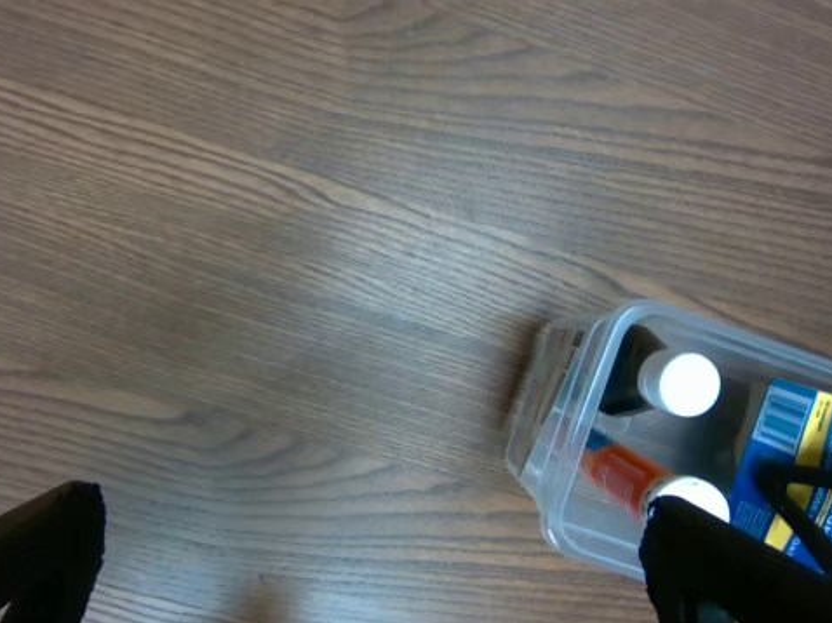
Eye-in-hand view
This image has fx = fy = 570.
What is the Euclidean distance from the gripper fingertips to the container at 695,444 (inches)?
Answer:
14.4 inches.
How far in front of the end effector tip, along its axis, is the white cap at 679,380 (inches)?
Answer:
5.8 inches.
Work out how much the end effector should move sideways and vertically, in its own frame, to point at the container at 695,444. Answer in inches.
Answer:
Right: 8.7 inches, down: 6.9 inches.
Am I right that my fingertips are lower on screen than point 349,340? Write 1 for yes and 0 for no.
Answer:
1.
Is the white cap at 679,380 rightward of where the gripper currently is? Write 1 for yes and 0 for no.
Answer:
1
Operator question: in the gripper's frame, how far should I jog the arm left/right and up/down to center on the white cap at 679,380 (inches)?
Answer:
Right: 5.6 inches, down: 2.7 inches.
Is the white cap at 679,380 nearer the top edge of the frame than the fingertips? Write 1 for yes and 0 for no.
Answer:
1.
